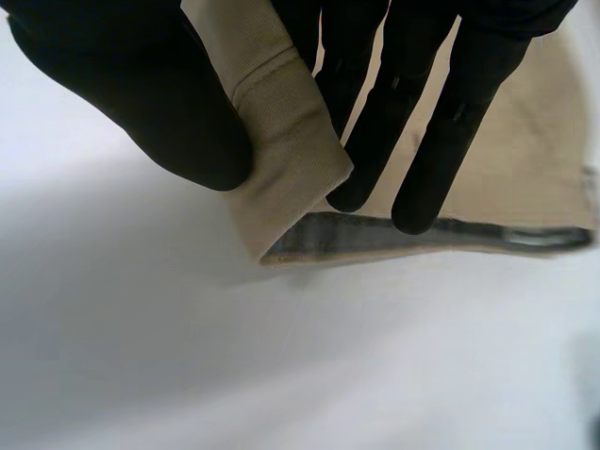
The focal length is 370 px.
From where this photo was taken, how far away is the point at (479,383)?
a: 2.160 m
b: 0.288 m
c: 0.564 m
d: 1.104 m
b
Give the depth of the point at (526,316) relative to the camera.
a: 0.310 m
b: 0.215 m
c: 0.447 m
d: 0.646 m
a
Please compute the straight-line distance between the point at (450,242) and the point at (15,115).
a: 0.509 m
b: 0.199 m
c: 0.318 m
c
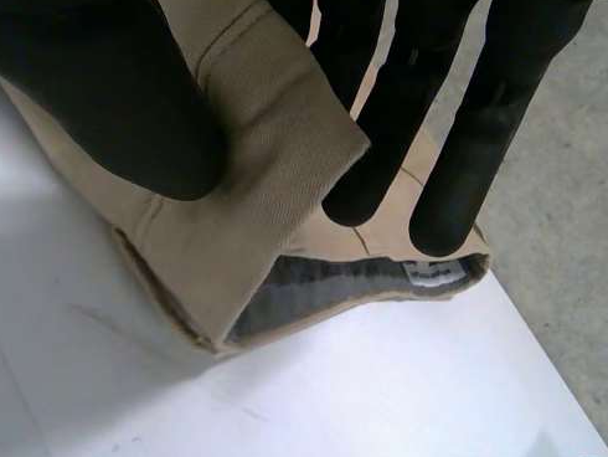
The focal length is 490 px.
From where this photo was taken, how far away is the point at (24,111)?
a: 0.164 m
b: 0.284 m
a
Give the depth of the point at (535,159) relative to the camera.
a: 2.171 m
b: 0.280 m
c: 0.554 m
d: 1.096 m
c
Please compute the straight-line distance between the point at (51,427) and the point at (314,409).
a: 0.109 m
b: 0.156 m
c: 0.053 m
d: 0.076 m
a
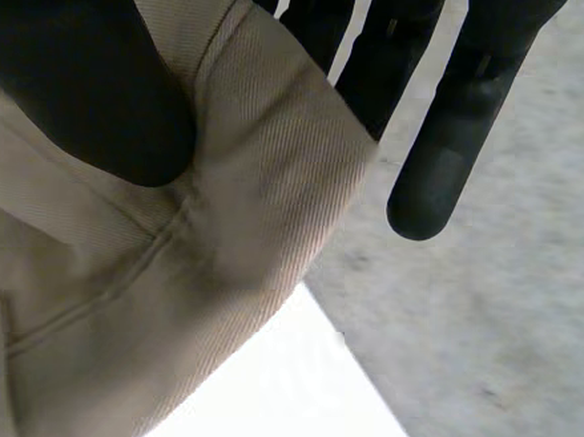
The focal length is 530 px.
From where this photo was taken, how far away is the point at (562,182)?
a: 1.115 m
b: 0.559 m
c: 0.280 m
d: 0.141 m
b
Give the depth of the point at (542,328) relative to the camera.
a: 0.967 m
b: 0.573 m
b
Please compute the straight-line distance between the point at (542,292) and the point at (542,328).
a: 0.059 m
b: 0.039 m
b
